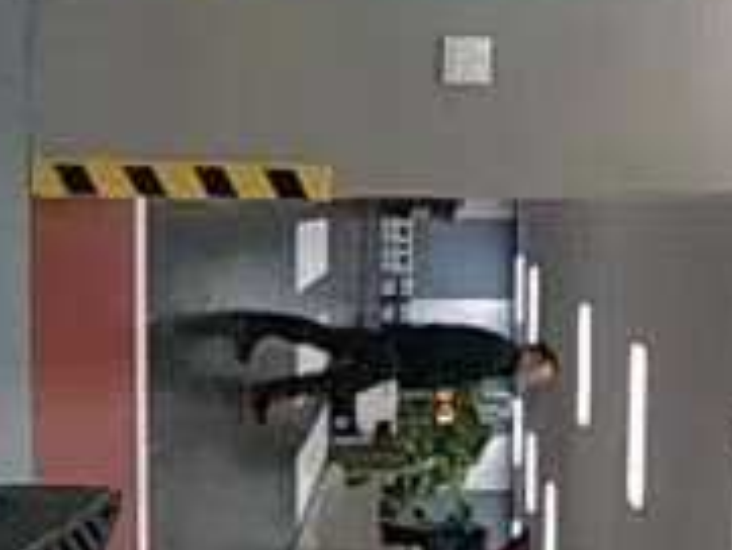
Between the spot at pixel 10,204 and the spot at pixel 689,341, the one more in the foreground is the spot at pixel 10,204.
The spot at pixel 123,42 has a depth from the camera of 2.3 metres.
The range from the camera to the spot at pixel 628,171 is 2.2 metres.
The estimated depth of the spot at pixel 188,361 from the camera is 4.1 metres.
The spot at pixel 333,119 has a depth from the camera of 2.3 metres.
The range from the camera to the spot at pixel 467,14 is 2.3 metres.
